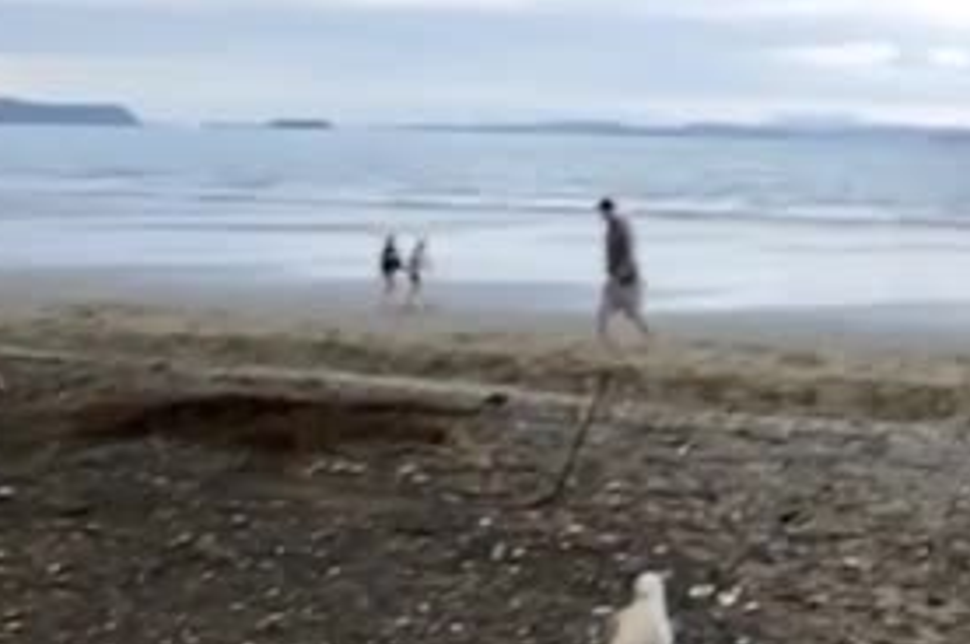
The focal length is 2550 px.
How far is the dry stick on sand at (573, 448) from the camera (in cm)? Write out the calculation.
Edges: (611, 371), (543, 508)
Actual span ≈ 40.9 cm
Span in the image = √((611 - 543)² + (508 - 371)²) = 153 px
Distance from the camera = focal length × actual span / span in the image = 2550 × 40.9 / 153 = 681.7 cm
